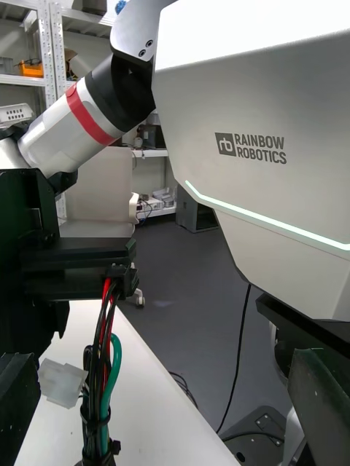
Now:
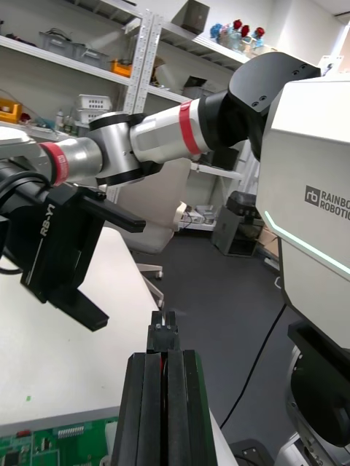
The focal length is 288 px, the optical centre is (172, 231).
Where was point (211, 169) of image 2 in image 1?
[156, 152]
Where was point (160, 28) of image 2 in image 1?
[60, 17]
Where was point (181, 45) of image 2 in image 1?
[89, 31]
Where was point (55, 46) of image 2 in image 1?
out of view
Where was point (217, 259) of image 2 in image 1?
[187, 239]
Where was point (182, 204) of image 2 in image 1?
[134, 195]
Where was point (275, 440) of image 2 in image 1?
[284, 397]
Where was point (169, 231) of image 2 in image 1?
[129, 226]
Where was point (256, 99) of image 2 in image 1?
[142, 47]
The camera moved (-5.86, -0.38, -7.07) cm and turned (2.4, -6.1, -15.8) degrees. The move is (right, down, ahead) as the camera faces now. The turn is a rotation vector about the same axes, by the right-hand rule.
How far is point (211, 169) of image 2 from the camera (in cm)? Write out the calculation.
In image 1: (156, 152)
Lens distortion: small
Without the rotation = (156, 152) rotated by (-2.4, 6.1, 15.8) degrees = (207, 167)
Parallax in x = 207 - 211 = -4 px, too small to triangulate
Depth by eye ~ 372.4 cm
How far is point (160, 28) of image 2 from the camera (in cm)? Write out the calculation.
In image 1: (60, 17)
Lens distortion: too large to triangulate
Depth by eye ~ 266.0 cm
